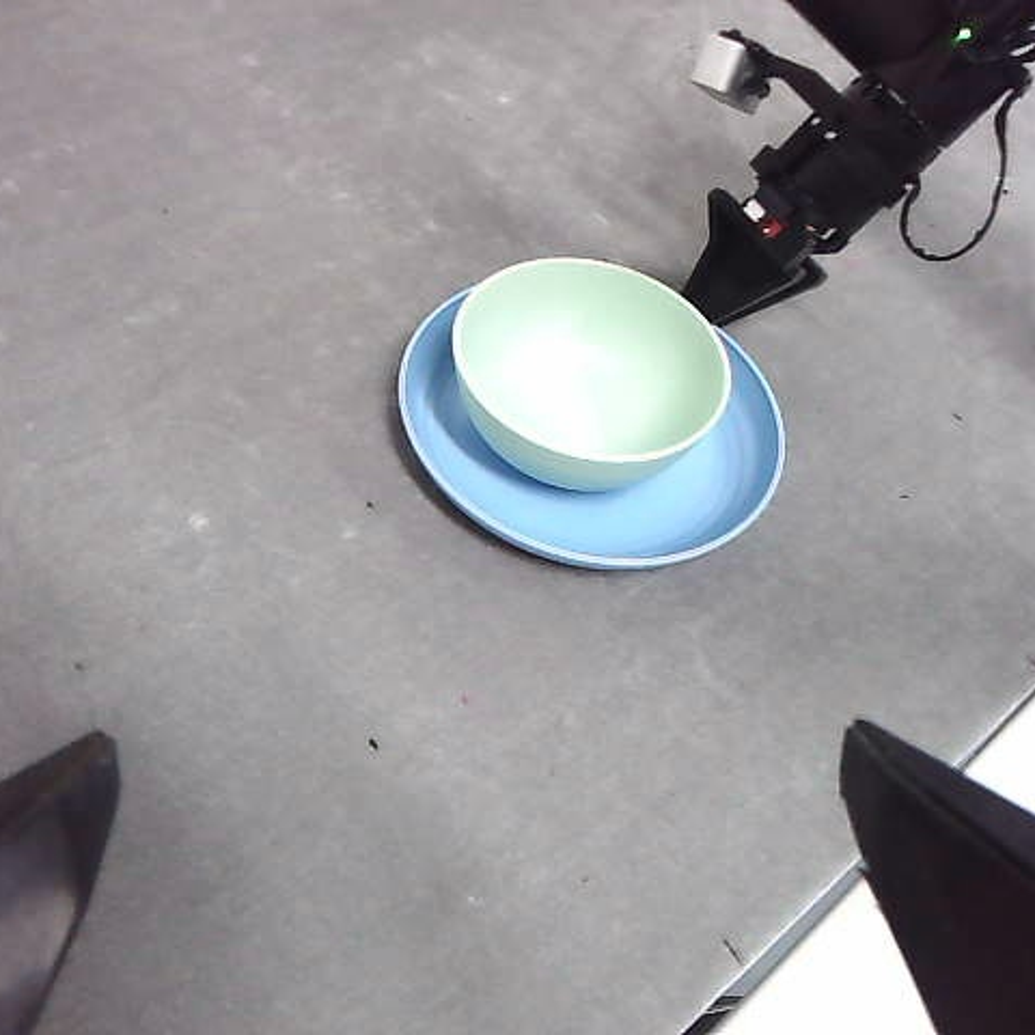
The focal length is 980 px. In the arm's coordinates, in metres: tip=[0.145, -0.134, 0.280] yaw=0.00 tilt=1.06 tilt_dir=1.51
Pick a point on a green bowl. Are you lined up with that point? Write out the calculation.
Green bowl: at (594, 376)
Going straight down, the gripper lands: below the image
Gap right in the image ≈ 0.089 m
Gap up in the image ≈ 0.355 m
Image right, in the arm's axes = (cos(yaw), sin(yaw)) = (cos(0.00), sin(0.00)) = (1.000, 0.000)
Image up, in the arm's axes = (-sin(yaw), cos(yaw)) = (0.000, 1.000)
Move = gap right * image right + gap up * image up = 0.089 * (1.000, 0.000) + 0.355 * (0.000, 1.000) = (0.089, 0.355) m
Goal = tip + move = (0.145, -0.134) + (0.089, 0.355) = (0.234, 0.221) m
Distance to move = sqrt(0.089^2 + 0.355^2) = 0.366 m
Lined up (within 0.02 m)? 0.366 >= 0.02, so no
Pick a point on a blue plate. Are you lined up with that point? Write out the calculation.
Blue plate: at (656, 522)
Going straight down, the gripper lands: below the image
Gap right in the image ≈ 0.113 m
Gap up in the image ≈ 0.252 m
Image right, in the arm's axes = (cos(yaw), sin(yaw)) = (cos(0.00), sin(0.00)) = (1.000, 0.000)
Image up, in the arm's axes = (-sin(yaw), cos(yaw)) = (0.000, 1.000)
Move = gap right * image right + gap up * image up = 0.113 * (1.000, 0.000) + 0.252 * (0.000, 1.000) = (0.113, 0.252) m
Goal = tip + move = (0.145, -0.134) + (0.113, 0.252) = (0.258, 0.118) m
Distance to move = sqrt(0.113^2 + 0.252^2) = 0.276 m
Lined up (within 0.02 m)? 0.276 >= 0.02, so no
